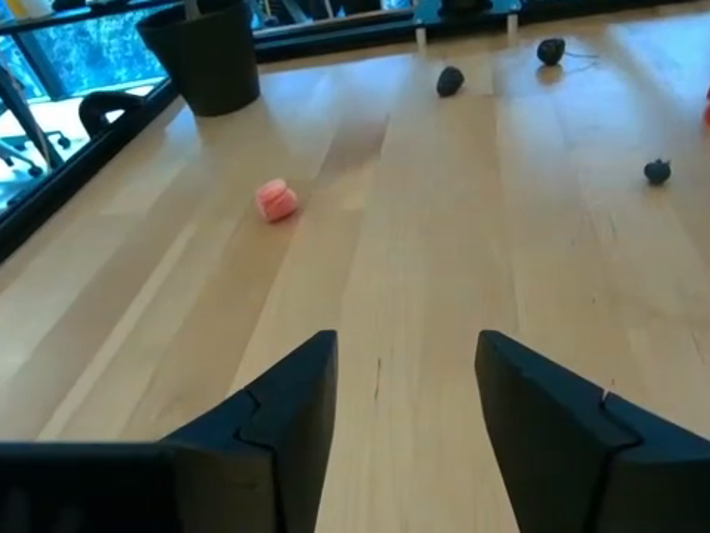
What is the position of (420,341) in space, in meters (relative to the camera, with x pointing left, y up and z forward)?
(-0.033, -0.037, 0.239)

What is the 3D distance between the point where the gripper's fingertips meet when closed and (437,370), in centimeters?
12.1

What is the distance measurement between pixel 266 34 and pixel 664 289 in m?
0.636

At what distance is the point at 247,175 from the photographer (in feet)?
1.352

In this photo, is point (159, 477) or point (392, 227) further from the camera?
point (392, 227)

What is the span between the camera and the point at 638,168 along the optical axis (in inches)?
12.25

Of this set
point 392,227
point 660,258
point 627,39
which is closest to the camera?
point 660,258

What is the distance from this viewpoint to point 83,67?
3.429 meters

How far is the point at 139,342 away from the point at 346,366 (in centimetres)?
12.9

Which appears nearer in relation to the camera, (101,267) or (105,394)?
(105,394)

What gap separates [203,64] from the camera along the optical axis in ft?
1.621

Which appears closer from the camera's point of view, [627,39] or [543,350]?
[543,350]

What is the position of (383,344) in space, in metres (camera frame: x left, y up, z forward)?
(-0.015, -0.039, 0.242)

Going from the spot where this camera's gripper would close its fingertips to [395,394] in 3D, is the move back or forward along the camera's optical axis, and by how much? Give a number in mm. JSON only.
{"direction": "forward", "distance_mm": 110}

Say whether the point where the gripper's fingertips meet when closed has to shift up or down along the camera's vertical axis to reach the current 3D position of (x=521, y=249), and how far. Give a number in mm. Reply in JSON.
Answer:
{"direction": "up", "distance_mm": 30}

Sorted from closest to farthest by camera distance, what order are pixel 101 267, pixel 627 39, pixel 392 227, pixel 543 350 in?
1. pixel 543 350
2. pixel 392 227
3. pixel 101 267
4. pixel 627 39

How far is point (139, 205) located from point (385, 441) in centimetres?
31.2

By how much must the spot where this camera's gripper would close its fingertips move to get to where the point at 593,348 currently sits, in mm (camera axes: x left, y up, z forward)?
(-97, -17, 106)

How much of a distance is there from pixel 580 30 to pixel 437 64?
165mm

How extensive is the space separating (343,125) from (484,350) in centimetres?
38.4

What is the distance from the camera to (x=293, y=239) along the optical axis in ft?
1.074

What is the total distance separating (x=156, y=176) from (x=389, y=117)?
224mm

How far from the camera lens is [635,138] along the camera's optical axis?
1.108ft

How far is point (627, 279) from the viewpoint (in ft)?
0.794

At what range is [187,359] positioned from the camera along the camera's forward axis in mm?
261

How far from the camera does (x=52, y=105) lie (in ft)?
11.384

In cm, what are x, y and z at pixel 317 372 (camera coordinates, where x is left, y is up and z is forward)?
(0.6, -1.8, 8.2)
